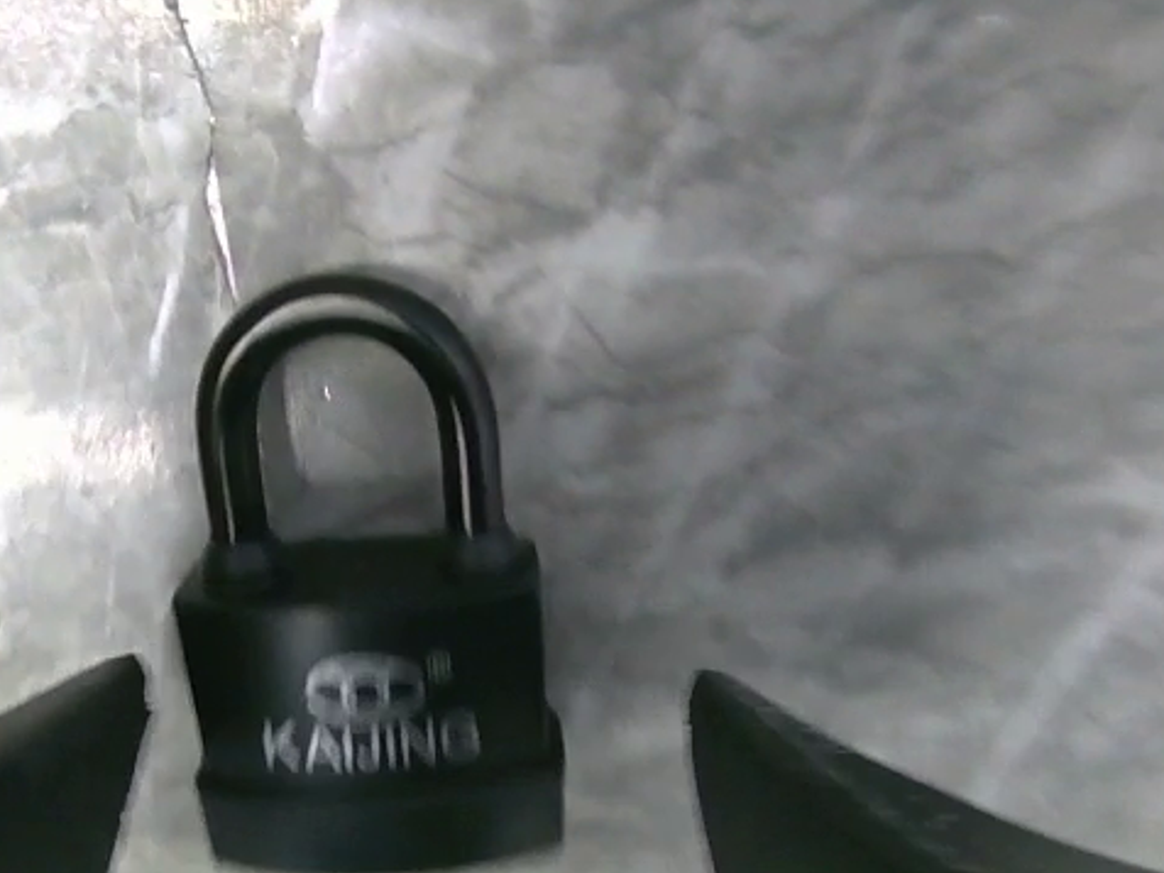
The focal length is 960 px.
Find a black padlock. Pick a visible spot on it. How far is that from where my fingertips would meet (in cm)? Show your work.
Where the fingertips would meet: pixel (416, 687), depth ≈ 14.9 cm
Black padlock: pixel (377, 725), depth ≈ 13.7 cm
Ahead = object depth − fingertip depth = 13.7 − 14.9 = -1.2 cm
Right of the fingertips ≈ -0.5 cm
Down from the fingertips ≈ 0.4 cm
Straight-line distance = √(ahead² + right² + down²) = √((-1.2)² + (-0.5)² + 0.4²) = 1.4 cm
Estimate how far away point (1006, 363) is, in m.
0.139
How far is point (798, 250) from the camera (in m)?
0.132
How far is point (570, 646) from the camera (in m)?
0.162
